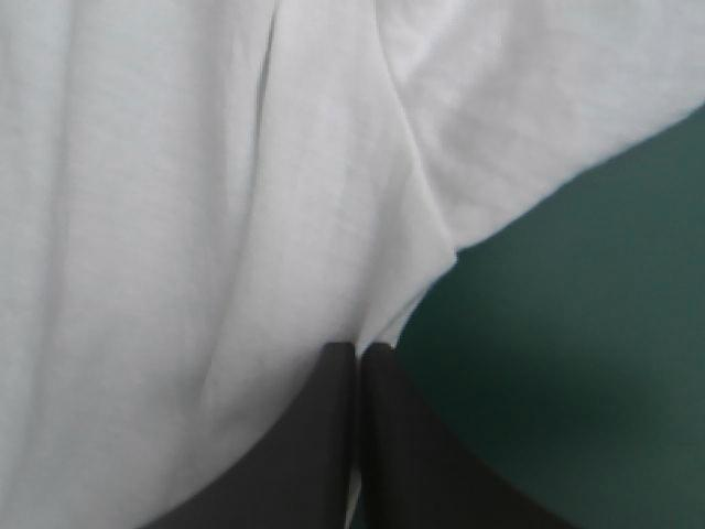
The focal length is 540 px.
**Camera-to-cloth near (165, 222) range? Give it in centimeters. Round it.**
13cm.

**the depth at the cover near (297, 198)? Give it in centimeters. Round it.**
12cm.

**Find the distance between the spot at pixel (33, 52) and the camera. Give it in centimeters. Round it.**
13cm.

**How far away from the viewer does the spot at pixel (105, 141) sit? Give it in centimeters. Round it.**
13cm.

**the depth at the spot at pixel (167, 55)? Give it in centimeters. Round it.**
13cm.

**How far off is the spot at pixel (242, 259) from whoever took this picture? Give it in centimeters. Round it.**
12cm.

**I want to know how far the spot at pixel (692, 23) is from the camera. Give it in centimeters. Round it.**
11cm.

